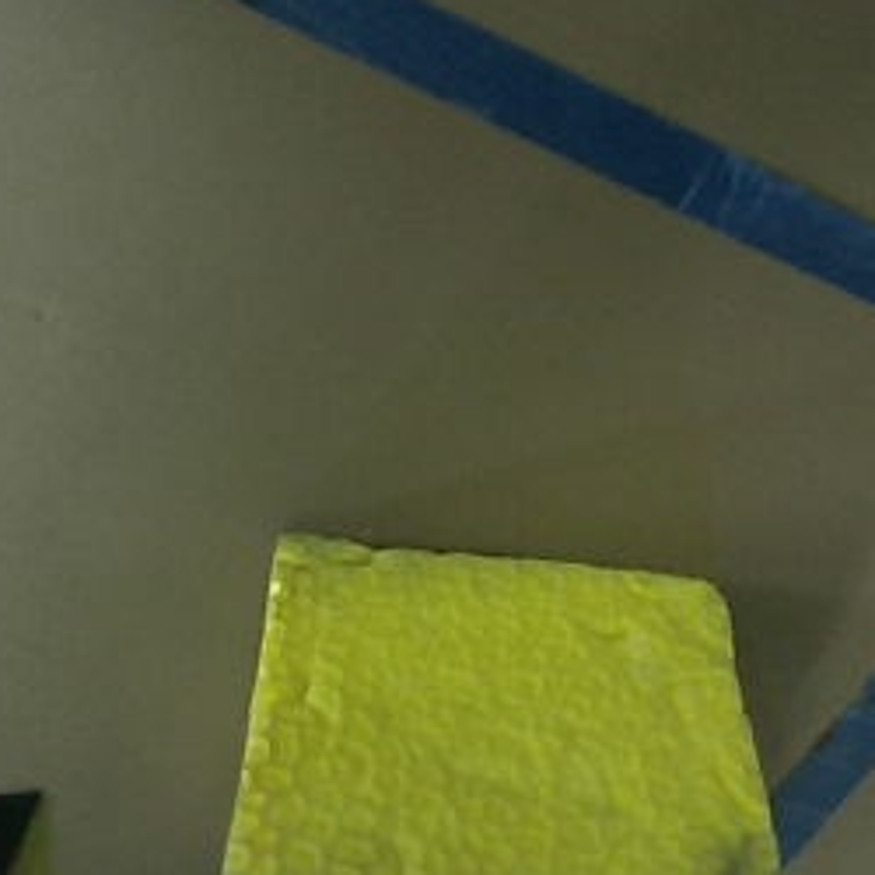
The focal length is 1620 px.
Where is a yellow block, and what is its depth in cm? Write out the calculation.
Position in the image: (505, 866)
Edge pixels: (238, 805), (773, 833)
Size in pixels = √((773 - 238)² + (833 - 805)²) = 536 px
Physical size ≈ 5.8 cm
Distance from the camera = focal length · physical size / size in pixels = 1620 · 5.8 / 536 = 17.5 cm
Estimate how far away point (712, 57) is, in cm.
18.4
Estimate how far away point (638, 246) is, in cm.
19.5
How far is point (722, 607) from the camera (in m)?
0.212
